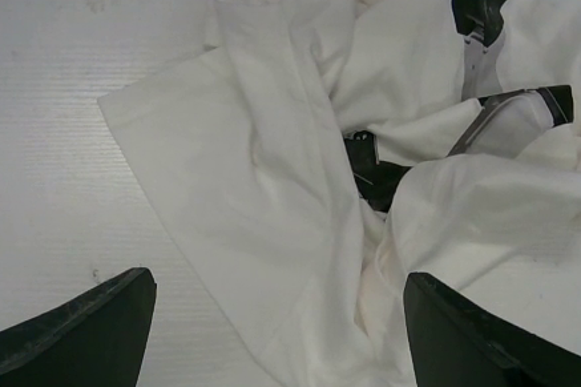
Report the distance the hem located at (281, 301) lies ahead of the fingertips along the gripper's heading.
around 9.5 cm

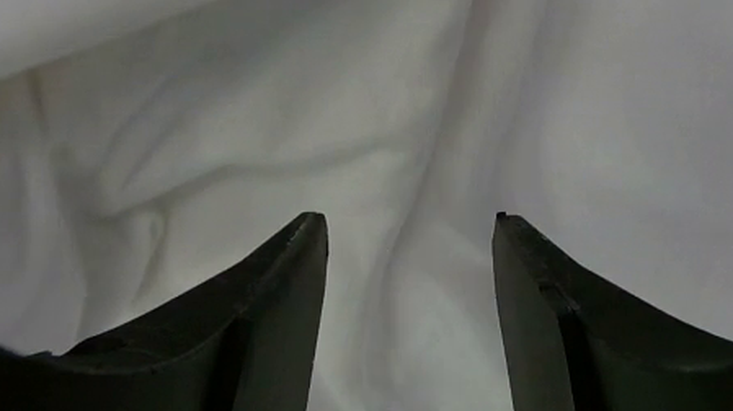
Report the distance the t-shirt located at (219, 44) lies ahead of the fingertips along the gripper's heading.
around 5.5 cm

